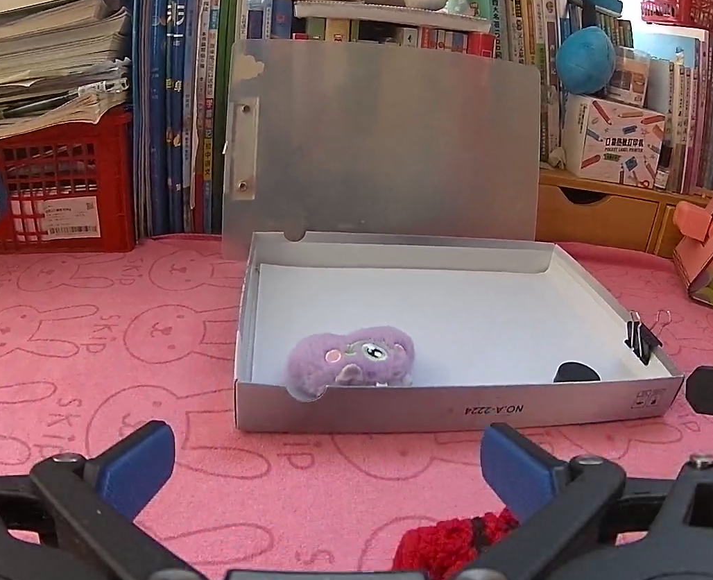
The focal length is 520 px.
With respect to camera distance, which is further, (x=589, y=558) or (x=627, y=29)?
(x=627, y=29)

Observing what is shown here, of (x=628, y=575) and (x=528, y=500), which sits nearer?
(x=628, y=575)

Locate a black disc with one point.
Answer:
[576,372]

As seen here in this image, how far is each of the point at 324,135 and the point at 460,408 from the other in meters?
0.312

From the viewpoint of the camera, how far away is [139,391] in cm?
29.8

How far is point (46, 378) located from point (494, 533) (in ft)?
0.937

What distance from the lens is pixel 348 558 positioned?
0.696 ft

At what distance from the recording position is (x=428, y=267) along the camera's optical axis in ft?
1.608

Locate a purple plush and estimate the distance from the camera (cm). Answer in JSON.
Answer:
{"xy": [351, 358], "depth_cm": 29.0}

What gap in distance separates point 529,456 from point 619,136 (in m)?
0.556

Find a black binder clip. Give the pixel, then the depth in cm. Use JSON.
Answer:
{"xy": [642, 340], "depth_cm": 35.5}

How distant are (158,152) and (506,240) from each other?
0.353 meters

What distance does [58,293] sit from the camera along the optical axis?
393 mm

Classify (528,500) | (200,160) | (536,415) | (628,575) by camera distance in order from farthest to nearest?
(200,160) > (536,415) > (528,500) > (628,575)

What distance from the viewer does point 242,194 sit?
1.571 feet

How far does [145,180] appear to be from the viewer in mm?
476

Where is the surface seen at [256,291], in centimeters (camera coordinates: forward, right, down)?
(41.4, -8.0, 0.1)

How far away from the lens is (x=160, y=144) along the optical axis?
0.470m

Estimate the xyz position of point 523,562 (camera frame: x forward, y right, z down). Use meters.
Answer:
(0.064, 0.024, 0.038)

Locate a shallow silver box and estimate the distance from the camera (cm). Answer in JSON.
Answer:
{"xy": [455, 410], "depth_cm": 28.5}

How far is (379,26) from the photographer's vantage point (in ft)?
1.620
